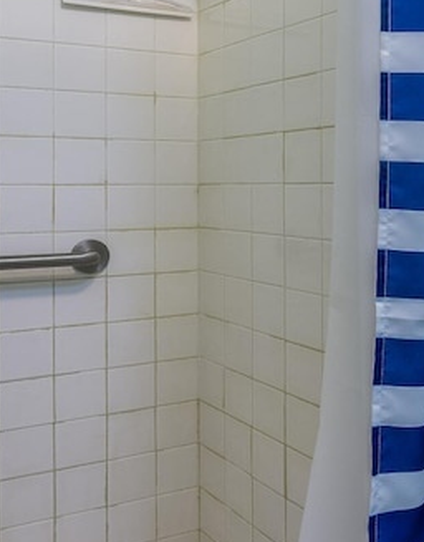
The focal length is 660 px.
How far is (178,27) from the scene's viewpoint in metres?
1.55

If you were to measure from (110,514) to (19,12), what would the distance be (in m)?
1.15

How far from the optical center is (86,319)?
5.02 ft

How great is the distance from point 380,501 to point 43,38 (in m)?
1.13

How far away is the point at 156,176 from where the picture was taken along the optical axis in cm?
157

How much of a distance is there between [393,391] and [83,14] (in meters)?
1.10

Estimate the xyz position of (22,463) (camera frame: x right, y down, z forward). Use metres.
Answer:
(-0.41, 0.40, 1.50)

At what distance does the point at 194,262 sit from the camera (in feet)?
5.41

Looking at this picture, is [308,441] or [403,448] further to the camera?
[308,441]

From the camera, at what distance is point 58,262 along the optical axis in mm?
1418

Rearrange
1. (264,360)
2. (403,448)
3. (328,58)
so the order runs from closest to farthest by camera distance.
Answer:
(403,448)
(328,58)
(264,360)

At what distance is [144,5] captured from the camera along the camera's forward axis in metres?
1.45

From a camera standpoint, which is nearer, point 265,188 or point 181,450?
point 265,188

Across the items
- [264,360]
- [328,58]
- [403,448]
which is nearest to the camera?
[403,448]

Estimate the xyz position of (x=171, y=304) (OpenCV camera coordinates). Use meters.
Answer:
(-0.10, 0.07, 1.63)

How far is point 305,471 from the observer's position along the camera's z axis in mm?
1348

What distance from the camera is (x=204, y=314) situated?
1.65 metres

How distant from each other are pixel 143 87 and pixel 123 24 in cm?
15

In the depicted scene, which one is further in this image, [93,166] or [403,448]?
[93,166]

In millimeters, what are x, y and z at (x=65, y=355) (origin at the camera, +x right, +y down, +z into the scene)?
(-330, 178, 1518)

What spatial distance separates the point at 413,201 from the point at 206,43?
98 centimetres

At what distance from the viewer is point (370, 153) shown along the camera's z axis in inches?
29.0

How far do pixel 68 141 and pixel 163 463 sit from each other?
0.80 metres
